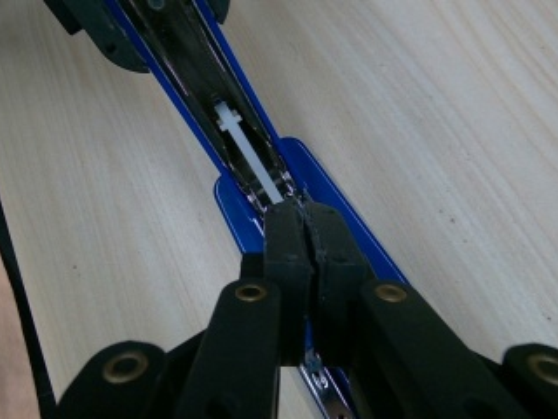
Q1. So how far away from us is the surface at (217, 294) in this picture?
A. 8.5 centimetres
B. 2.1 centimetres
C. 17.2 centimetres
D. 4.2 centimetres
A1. C

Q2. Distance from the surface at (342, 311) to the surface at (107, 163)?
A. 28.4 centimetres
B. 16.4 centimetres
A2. B

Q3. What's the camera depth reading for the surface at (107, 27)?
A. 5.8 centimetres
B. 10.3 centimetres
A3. B

